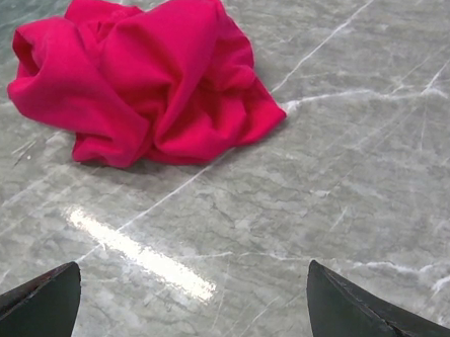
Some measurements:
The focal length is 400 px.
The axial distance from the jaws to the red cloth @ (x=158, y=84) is 236 millimetres.
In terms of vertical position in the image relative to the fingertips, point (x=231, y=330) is further down.
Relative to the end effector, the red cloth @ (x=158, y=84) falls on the left.
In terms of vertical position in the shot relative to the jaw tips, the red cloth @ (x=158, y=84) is further up.
